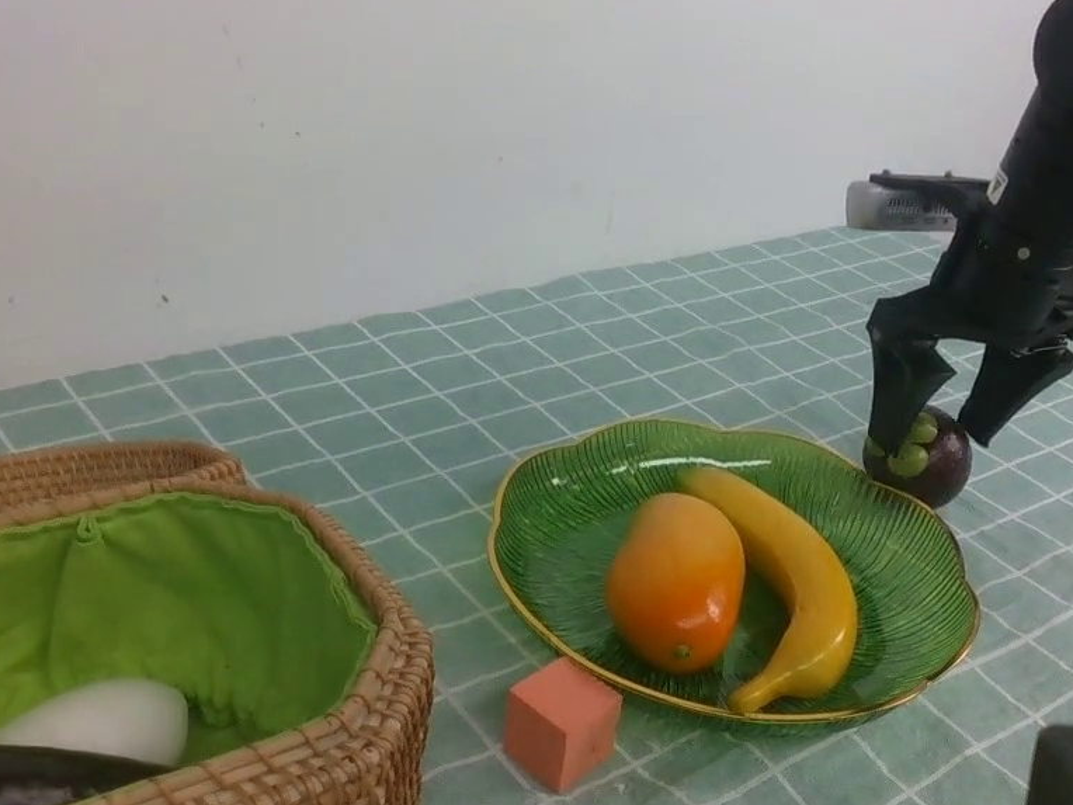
The width of the small orange cube is 5.1 centimeters.
